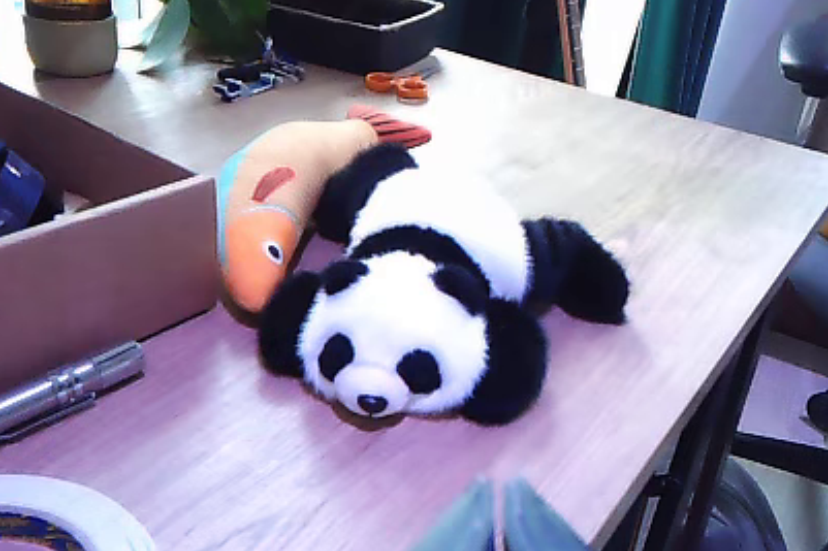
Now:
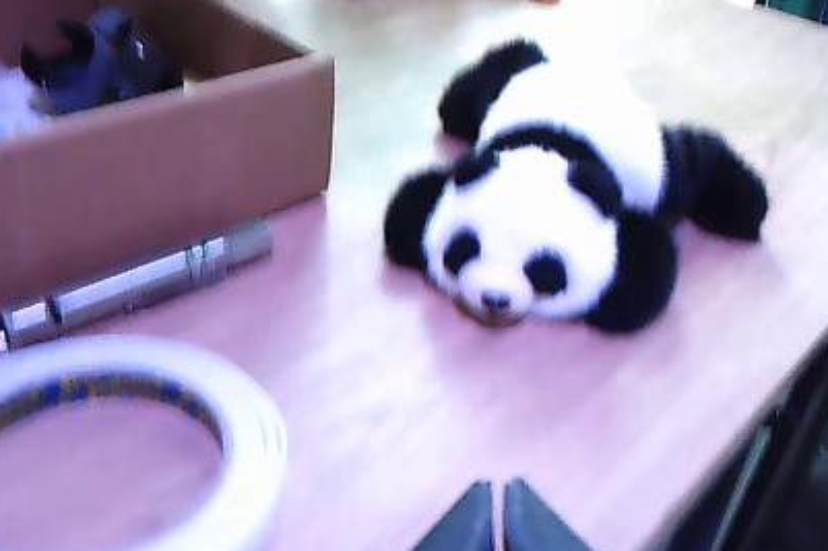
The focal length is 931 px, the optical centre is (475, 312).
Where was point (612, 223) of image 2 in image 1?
[480, 320]
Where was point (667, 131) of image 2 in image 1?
[530, 226]
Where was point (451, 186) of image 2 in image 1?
[322, 296]
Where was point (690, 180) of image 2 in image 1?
[554, 270]
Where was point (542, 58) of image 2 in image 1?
[408, 163]
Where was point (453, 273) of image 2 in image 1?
[329, 379]
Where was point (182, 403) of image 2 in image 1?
[49, 540]
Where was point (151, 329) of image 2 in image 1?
[17, 463]
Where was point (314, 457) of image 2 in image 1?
out of view
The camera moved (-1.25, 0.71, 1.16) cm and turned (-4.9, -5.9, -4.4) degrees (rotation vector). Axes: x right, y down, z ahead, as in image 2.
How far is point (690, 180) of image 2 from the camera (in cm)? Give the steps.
In image 1: (554, 270)
Lens distortion: small
Corrected for the turn = (554, 270) rotated by (4.9, 5.9, 4.4) degrees = (659, 199)
Parallax in x = 659 − 690 = -31 px
Pixels from centre = 659 − 475 = 184 px
Depth = (focal length × move right − pixels from centre × move ahead) ÷ parallax = (931 × (-1.25) − 184 × 1.16) ÷ (-31) = (-1163.75 − 213.44) ÷ (-31) = -1377.19 ÷ (-31) = 44.4 cm
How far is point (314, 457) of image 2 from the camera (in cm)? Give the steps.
In image 1: out of view, so can't triangulate
Depth by eye ≈ 30.7 cm
